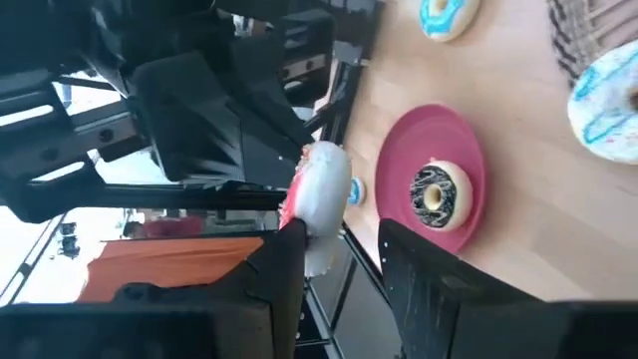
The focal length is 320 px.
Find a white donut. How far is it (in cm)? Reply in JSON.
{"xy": [440, 30], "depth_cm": 39.3}
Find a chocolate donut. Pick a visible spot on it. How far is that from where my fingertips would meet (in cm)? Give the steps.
Where the fingertips would meet: at (349, 232), depth: about 10.9 cm
Chocolate donut: at (440, 185), depth: about 37.4 cm
Ahead = object depth - fingertip depth = 37.4 - 10.9 = 26.5 cm
Right of the fingertips: about 13.2 cm
Down from the fingertips: about -0.8 cm
Total distance = sqrt(ahead^2 + right^2 + down^2) = sqrt(26.5^2 + 13.2^2 + (-0.8)^2) = 29.6 cm
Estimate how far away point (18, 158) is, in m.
0.12
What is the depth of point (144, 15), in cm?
14.4
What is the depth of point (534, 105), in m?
0.31
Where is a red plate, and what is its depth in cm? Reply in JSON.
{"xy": [431, 135], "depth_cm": 42.5}
